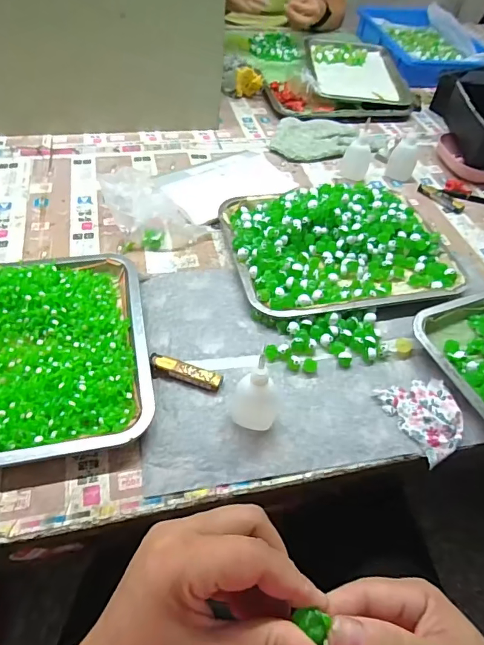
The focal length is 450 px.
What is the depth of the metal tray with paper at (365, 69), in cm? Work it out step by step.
Opposite edges: (306, 41), (411, 105)
Real span ~ 26.0 cm
Span in the image = sqrt((411 - 306)**2 + (105 - 41)**2) = 123 px
Depth = focal length * real span / span in the image = 450 * 26.0 / 123 = 95.1 cm
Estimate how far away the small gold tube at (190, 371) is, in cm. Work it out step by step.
Opposite edges: (149, 361), (222, 383)
Real span ~ 7.9 cm
Span in the image = sqrt((222 - 149)**2 + (383 - 361)**2) = 76 px
Depth = focal length * real span / span in the image = 450 * 7.9 / 76 = 46.8 cm
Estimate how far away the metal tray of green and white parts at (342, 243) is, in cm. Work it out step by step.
Opposite edges: (235, 268), (439, 237)
Real span ~ 27.7 cm
Span in the image = sqrt((439 - 235)**2 + (268 - 237)**2) = 206 px
Depth = focal length * real span / span in the image = 450 * 27.7 / 206 = 60.5 cm
